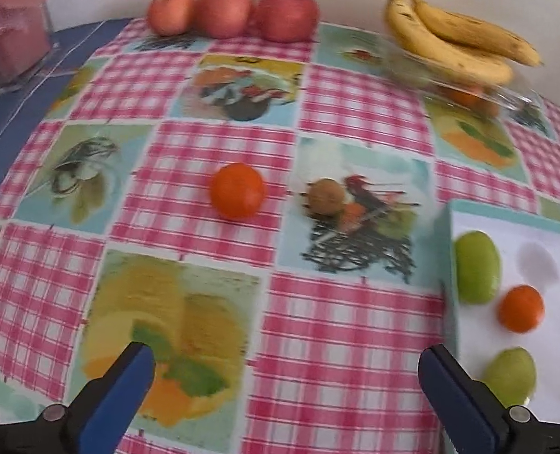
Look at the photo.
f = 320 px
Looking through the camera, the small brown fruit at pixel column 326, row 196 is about 21.3 centimetres away.
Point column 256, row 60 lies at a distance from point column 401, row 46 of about 15.7 centimetres.
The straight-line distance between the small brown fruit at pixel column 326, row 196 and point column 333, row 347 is 9.9 centimetres.
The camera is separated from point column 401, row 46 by 26.9 centimetres.
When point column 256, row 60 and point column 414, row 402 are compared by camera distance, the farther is point column 256, row 60.
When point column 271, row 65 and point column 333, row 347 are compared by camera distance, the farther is point column 271, row 65.
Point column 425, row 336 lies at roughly 18.8 centimetres from the camera.
